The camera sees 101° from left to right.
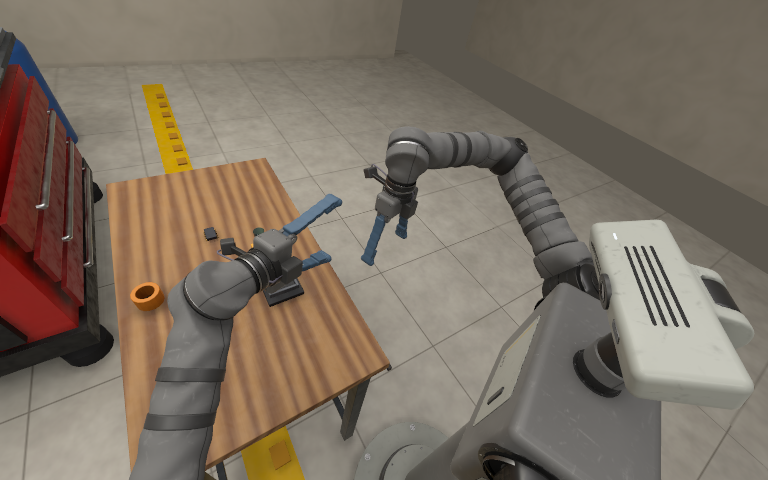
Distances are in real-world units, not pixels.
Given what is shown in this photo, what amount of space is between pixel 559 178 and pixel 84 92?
507.1 cm

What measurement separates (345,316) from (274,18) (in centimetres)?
480.2

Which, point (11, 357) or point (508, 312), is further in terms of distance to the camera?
point (508, 312)

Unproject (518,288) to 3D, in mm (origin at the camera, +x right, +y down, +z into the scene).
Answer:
(970, 350, 2290)

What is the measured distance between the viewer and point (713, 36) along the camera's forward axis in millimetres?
3766

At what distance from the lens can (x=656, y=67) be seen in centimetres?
427.0

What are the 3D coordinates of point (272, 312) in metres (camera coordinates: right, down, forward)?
(-0.331, 0.215, 0.943)

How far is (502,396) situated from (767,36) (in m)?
5.513

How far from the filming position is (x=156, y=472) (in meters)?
0.334

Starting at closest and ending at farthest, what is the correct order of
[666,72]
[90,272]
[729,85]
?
[90,272] < [729,85] < [666,72]

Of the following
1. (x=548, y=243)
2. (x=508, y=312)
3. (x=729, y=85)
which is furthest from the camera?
(x=729, y=85)

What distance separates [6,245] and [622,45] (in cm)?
642.9

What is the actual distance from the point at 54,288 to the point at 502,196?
3134 millimetres

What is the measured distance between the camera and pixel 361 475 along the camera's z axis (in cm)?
135.7

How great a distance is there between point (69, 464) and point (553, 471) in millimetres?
1830

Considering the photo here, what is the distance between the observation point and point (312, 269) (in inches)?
42.33

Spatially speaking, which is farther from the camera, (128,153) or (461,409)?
(128,153)

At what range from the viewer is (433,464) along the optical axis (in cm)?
94.8

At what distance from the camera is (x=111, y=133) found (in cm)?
283.8

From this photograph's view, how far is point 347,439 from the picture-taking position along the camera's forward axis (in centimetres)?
148.1

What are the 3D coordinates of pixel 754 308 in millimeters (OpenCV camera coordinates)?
(2939, 543, 2519)

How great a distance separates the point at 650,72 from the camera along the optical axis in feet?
14.226

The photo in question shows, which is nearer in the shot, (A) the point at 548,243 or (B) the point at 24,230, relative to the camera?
(A) the point at 548,243
